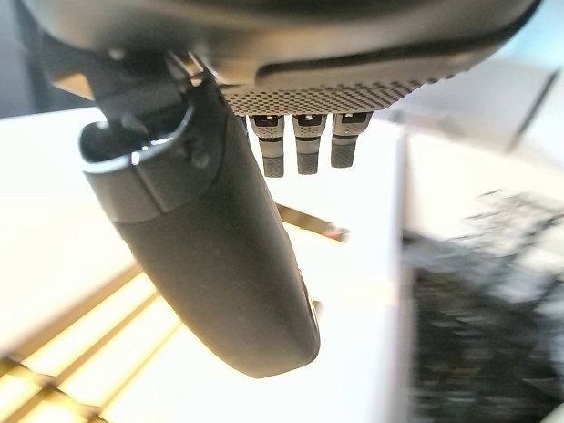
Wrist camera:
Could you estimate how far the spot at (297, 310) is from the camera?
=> Around 3.1 inches.
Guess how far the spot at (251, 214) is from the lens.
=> Around 2.4 inches.
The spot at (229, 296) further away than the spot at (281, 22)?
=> Yep.
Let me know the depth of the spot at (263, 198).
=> Around 2.5 inches.
